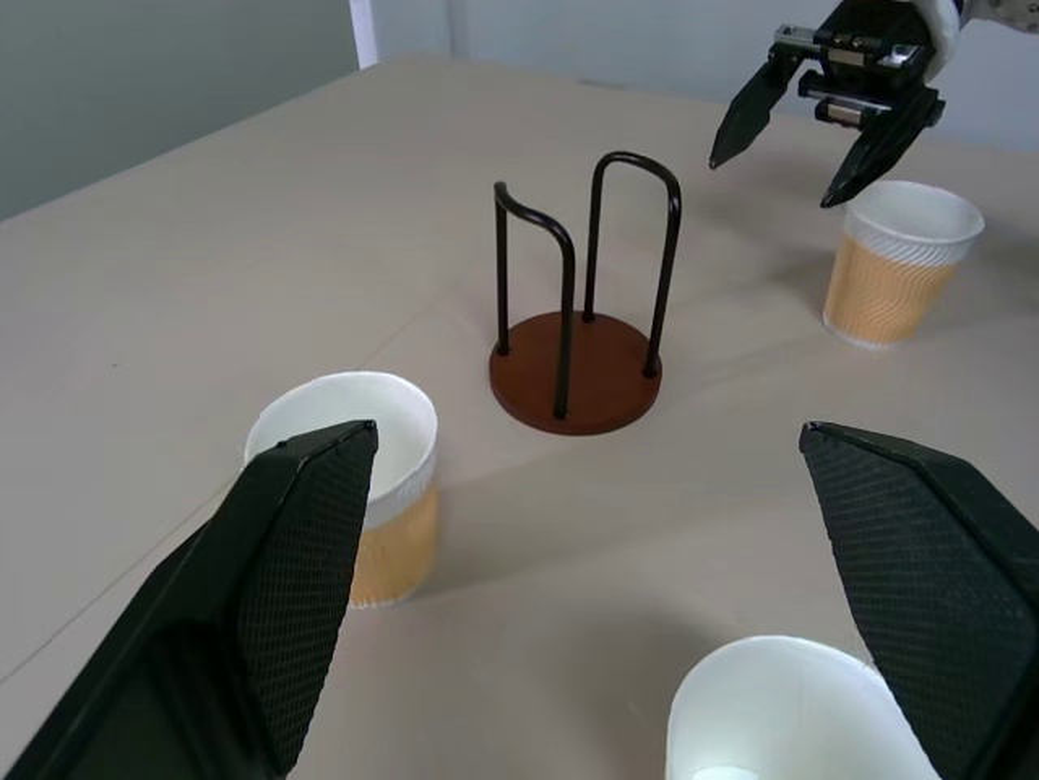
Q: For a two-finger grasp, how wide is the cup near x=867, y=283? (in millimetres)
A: About 66 millimetres.
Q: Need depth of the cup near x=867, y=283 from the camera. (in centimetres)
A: About 37.3 centimetres.
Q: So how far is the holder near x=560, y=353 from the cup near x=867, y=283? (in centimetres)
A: About 19.4 centimetres.
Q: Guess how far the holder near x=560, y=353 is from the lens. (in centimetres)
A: About 32.8 centimetres.
